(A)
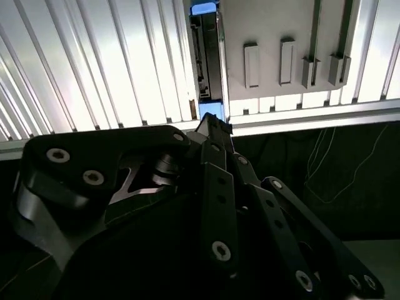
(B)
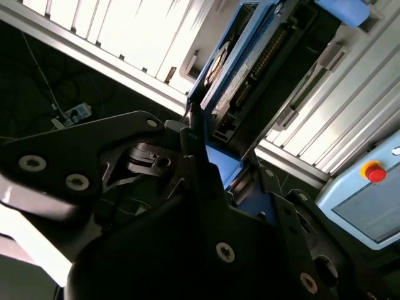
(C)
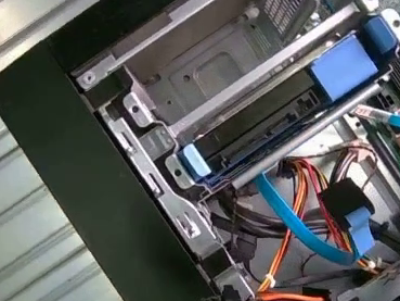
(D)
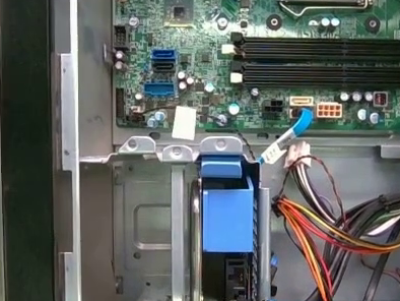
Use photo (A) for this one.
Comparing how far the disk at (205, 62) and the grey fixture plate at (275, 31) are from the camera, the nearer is the disk.
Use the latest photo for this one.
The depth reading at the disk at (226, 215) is 16.9 cm.
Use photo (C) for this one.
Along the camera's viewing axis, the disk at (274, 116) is 21.0 cm out.
